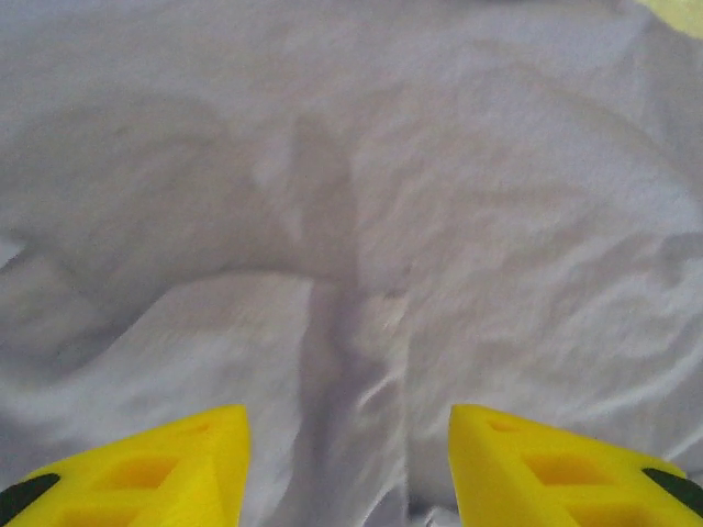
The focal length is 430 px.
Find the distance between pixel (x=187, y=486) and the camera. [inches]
Around 2.4 inches.
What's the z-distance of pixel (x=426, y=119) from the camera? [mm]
Around 197 millimetres.
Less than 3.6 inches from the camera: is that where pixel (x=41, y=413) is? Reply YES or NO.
NO.
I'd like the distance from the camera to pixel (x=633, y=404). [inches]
Around 8.9 inches.
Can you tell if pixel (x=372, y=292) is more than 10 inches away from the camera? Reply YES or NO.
NO.
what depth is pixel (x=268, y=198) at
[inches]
Around 6.9 inches.
